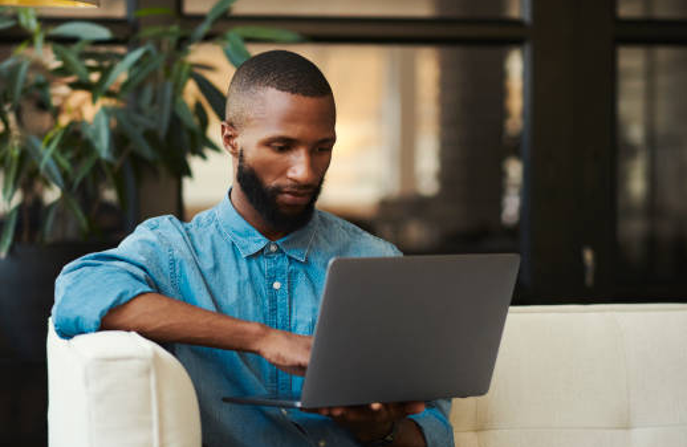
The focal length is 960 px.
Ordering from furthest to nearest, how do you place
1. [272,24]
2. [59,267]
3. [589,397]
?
1. [272,24]
2. [59,267]
3. [589,397]

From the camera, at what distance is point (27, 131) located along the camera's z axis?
2527mm

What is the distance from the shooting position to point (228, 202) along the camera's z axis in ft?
5.35

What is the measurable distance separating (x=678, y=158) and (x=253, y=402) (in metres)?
2.36

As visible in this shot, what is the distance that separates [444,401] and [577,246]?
5.23 ft

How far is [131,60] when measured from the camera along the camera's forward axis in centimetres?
241

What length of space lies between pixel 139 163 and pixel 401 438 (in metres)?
1.43

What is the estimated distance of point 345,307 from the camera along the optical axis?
4.07 ft

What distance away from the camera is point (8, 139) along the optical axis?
246 centimetres

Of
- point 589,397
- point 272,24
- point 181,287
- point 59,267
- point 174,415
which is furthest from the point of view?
point 272,24

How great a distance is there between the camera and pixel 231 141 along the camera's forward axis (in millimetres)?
1604

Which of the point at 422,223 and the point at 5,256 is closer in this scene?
the point at 5,256

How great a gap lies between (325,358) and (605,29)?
86.4 inches

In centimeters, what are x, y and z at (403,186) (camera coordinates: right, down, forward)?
(20, -12, 313)

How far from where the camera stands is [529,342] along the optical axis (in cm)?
184

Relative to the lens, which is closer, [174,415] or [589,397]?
[174,415]

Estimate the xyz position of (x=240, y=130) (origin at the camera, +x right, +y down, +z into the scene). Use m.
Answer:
(-0.17, -0.15, 1.57)

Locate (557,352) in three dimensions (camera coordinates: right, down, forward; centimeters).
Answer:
(41, 25, 185)

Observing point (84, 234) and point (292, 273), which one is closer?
point (292, 273)

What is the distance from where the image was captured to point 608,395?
6.06 feet

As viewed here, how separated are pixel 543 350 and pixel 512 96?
1486 millimetres

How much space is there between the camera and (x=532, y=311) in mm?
1892

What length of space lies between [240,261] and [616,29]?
6.49 ft
